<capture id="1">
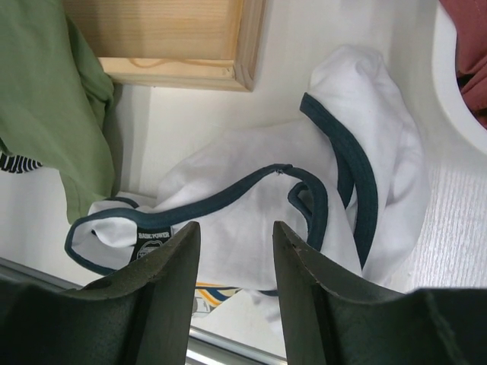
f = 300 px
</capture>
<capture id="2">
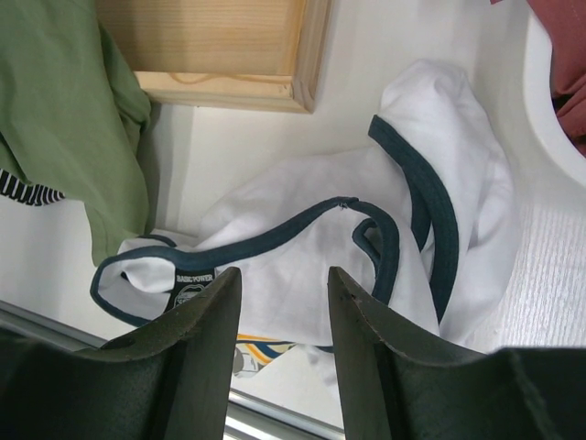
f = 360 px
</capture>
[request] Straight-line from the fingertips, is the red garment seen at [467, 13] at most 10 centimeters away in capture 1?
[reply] No.
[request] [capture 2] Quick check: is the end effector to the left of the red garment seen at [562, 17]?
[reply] Yes.
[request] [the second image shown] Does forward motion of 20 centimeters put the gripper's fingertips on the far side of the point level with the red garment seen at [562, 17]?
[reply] Yes.
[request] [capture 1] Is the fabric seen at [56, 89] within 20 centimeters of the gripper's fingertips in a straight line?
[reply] No.
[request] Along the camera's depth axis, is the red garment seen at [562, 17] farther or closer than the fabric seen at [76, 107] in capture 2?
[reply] closer
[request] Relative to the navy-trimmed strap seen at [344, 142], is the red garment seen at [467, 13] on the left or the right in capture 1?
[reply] right
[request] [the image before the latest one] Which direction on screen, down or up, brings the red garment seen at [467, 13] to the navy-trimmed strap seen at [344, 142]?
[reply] down
